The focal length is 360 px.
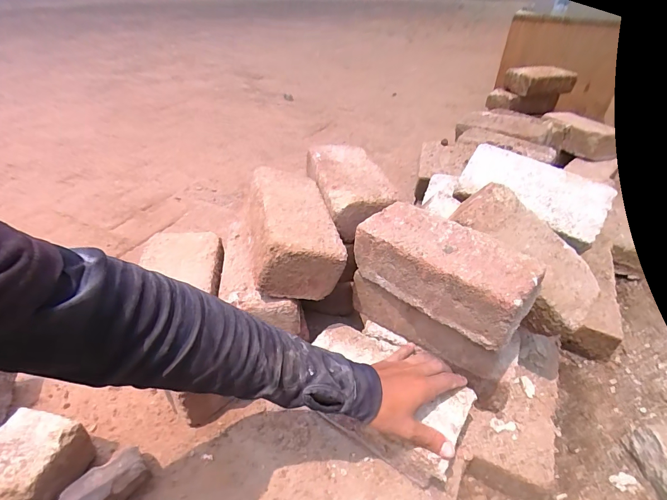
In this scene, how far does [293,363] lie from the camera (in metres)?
0.329

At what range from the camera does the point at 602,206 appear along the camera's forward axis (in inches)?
20.29

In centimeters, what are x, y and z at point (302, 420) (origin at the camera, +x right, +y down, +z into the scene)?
(-4.3, 23.8, 50.7)

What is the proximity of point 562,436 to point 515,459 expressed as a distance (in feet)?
0.547

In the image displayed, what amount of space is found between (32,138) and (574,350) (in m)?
1.818

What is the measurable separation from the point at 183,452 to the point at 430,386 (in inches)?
12.96

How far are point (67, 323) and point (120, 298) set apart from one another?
33 millimetres

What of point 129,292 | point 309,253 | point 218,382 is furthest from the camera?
point 309,253

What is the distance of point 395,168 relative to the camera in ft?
3.899

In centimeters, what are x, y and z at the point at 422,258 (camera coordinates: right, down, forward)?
(10.1, 0.9, 41.1)

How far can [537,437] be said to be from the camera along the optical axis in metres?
0.489

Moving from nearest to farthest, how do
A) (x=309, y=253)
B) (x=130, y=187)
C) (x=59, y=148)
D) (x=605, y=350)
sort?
(x=309, y=253), (x=605, y=350), (x=130, y=187), (x=59, y=148)

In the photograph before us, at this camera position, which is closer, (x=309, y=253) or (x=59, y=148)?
(x=309, y=253)

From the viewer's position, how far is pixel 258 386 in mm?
316

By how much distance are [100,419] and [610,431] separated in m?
0.779

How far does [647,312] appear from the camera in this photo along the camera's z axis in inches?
31.69

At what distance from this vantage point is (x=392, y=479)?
0.449 metres

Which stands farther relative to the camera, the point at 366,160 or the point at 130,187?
the point at 130,187

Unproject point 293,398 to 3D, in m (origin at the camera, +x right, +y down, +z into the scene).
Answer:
(-0.037, 0.136, 0.334)

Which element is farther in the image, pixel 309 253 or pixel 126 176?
pixel 126 176

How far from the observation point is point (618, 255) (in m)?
0.865

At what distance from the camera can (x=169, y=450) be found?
1.545 feet

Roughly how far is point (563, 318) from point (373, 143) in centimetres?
103.7
